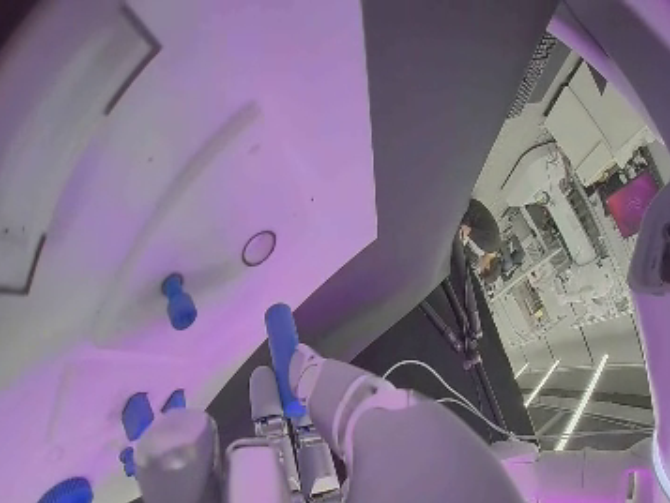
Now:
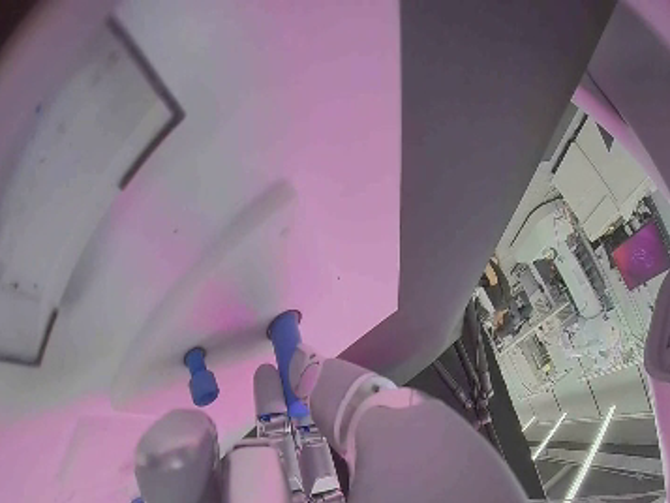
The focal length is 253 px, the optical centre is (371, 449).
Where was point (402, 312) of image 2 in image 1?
[382, 241]
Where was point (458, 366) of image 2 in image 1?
[446, 306]
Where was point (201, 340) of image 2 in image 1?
[178, 267]
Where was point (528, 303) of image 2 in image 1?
[520, 248]
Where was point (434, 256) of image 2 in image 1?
[411, 180]
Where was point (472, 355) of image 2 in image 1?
[460, 294]
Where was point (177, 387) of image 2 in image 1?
[157, 318]
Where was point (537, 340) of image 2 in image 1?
[530, 286]
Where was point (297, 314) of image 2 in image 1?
[272, 237]
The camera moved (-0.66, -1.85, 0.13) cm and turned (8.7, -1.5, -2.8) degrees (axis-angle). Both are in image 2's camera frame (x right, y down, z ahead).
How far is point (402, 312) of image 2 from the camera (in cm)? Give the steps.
In image 1: (382, 241)
Lens distortion: too large to triangulate
Depth by eye ≈ 24.0 cm
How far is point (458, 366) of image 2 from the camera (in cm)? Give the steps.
In image 1: (446, 306)
Lens distortion: too large to triangulate
Depth by eye ≈ 69.2 cm
